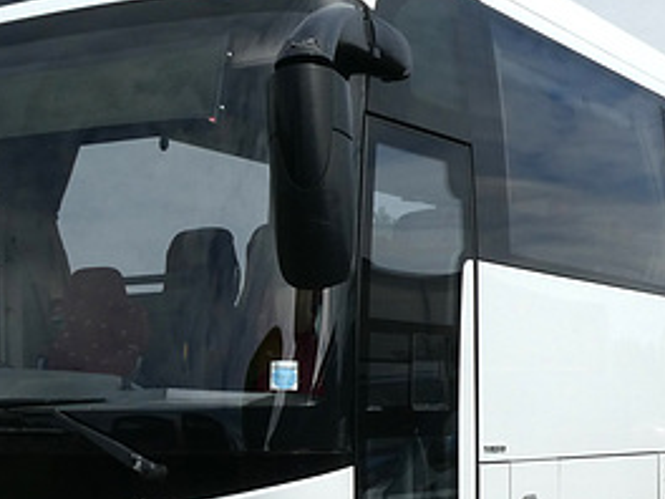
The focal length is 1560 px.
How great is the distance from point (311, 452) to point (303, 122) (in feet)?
4.19

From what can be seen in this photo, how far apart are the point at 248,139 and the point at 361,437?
118 cm

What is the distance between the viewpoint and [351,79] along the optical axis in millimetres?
6012

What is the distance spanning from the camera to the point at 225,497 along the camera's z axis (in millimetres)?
5579

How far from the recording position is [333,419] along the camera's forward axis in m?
5.71

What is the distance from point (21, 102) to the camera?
635 centimetres

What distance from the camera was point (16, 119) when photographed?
20.8 ft

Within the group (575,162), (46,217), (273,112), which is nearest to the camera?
(273,112)

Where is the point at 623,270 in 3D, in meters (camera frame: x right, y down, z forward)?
(1.51, 0.11, 8.08)

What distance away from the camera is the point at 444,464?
20.7 feet

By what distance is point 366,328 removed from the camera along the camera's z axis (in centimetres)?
589

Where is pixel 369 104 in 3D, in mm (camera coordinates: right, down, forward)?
(142, -555, 6081)

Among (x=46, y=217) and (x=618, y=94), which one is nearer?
(x=46, y=217)

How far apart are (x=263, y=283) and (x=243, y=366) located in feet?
1.02

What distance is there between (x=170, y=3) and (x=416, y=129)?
1.10 m

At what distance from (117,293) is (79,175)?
0.55 metres

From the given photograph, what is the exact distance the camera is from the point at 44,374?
19.5 feet

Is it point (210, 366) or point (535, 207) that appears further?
point (535, 207)

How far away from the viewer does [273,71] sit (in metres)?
5.72

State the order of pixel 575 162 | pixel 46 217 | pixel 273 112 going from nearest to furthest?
pixel 273 112
pixel 46 217
pixel 575 162

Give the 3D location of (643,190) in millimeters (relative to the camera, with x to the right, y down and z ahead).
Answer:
(1679, -318, 8444)

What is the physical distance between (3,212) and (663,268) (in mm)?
3911

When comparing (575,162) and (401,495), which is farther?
(575,162)
